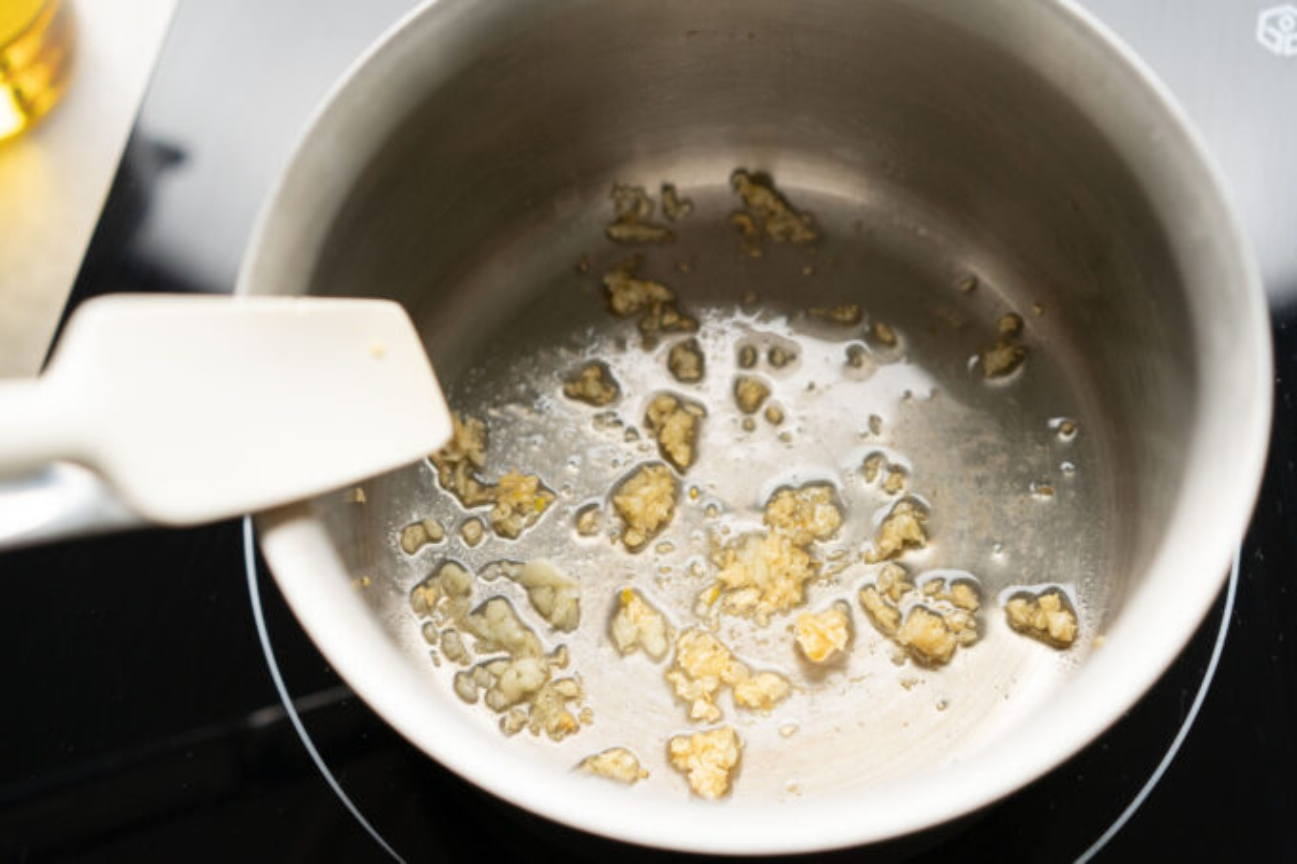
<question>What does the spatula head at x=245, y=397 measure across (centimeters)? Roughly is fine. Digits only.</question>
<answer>4</answer>
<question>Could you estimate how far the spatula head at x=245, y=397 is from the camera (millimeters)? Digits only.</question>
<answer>325</answer>
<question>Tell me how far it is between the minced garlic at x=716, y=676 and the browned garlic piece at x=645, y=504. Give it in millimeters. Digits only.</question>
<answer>38</answer>
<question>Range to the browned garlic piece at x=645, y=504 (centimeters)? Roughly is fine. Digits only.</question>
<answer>39</answer>
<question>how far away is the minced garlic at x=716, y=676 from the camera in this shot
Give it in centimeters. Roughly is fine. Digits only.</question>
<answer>38</answer>
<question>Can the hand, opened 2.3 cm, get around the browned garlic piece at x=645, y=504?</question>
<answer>yes</answer>
